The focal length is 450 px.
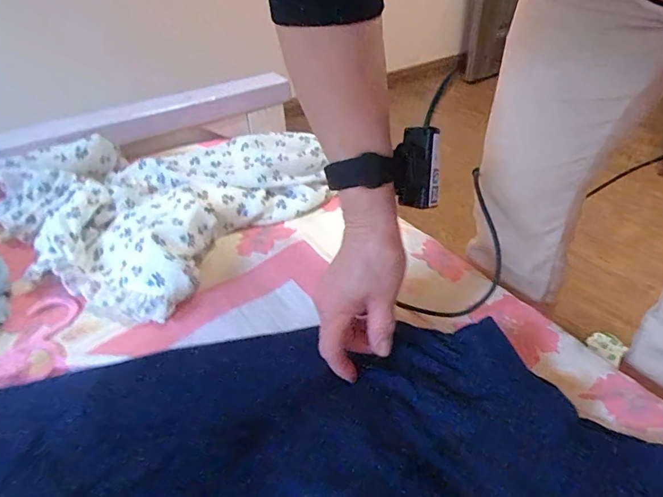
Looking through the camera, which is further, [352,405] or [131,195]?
[131,195]

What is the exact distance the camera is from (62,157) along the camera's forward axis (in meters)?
0.611

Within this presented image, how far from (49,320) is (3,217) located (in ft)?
0.601

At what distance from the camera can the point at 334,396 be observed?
38.6 centimetres

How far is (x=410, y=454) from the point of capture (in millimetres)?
357

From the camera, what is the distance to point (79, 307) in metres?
0.496

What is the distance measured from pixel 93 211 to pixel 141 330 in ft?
0.604

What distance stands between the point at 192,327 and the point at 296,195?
234mm

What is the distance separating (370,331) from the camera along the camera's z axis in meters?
0.371

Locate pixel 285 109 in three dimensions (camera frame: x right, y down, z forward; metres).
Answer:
(-0.078, -0.243, 0.788)

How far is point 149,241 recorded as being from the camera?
48.1 centimetres

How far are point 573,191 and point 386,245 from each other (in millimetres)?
231

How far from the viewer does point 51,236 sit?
0.523m

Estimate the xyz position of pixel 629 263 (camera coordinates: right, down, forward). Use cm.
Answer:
(78.6, 4.0, 110.8)

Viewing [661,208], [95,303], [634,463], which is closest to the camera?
[634,463]

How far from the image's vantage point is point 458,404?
1.210 feet

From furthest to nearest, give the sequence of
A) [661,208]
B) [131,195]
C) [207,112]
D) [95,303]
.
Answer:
[661,208]
[207,112]
[131,195]
[95,303]

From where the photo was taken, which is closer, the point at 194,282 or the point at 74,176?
the point at 194,282

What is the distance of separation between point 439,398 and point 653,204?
1095 mm

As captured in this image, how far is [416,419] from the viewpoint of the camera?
1.217 ft

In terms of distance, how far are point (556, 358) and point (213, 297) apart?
0.358 m

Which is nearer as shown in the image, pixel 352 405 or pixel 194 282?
pixel 352 405

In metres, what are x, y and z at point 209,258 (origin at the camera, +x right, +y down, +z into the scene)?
(-0.142, 0.012, 0.540)
